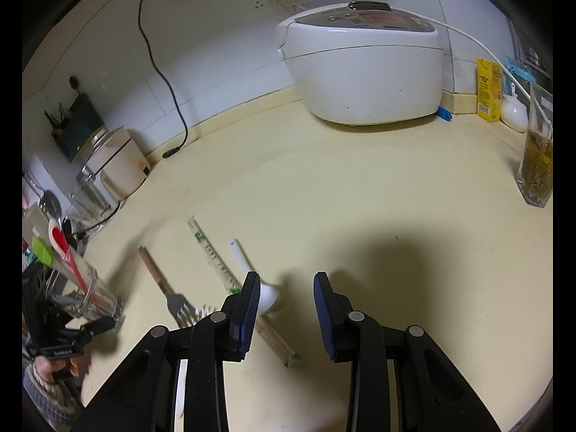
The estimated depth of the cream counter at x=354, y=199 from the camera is 0.191 m.
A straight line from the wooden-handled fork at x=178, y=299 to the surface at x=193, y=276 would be 0.030 m long.
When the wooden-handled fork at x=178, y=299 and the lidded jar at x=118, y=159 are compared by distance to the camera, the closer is the wooden-handled fork.
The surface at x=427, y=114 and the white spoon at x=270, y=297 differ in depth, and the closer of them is the white spoon at x=270, y=297.
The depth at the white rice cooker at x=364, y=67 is 0.167 m.
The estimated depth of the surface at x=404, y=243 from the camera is 0.143 m.
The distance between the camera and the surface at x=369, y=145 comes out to 0.243 m.
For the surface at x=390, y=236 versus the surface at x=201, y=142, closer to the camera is the surface at x=390, y=236.
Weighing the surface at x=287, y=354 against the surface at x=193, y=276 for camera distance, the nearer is the surface at x=287, y=354.
